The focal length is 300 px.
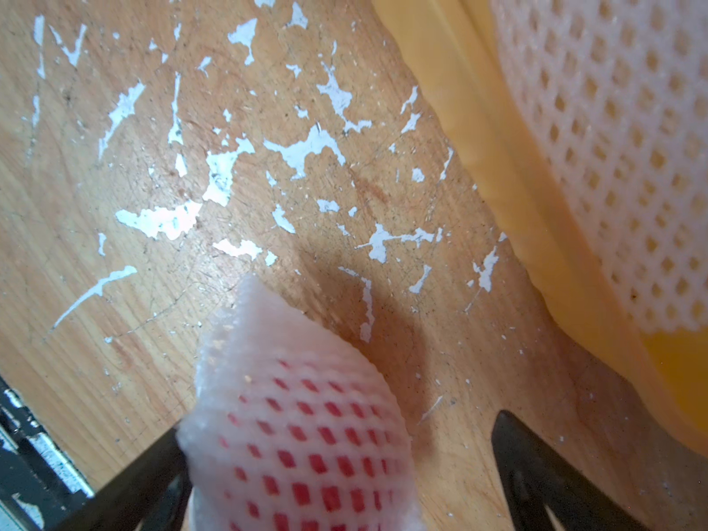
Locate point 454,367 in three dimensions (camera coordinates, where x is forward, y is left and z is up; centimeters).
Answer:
(15.7, -5.2, -5.0)

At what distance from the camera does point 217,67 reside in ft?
0.413

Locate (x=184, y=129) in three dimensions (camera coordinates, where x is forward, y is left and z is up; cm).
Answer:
(13.0, 7.6, 5.6)

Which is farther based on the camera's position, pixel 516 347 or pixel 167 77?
pixel 516 347

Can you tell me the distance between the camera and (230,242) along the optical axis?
14.0 centimetres

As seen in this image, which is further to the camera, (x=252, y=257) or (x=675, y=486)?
(x=675, y=486)

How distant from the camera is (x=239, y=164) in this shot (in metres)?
0.134

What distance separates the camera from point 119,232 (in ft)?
0.449

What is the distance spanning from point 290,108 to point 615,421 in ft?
0.746

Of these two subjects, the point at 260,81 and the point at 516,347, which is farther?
the point at 516,347

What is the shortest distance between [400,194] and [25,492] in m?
0.250

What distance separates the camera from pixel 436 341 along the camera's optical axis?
0.154m

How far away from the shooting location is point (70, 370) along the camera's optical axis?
148 mm

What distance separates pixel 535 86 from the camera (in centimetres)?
10.6

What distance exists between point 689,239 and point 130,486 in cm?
17.2

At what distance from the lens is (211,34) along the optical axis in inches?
4.86

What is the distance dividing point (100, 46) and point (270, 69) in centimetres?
7.2
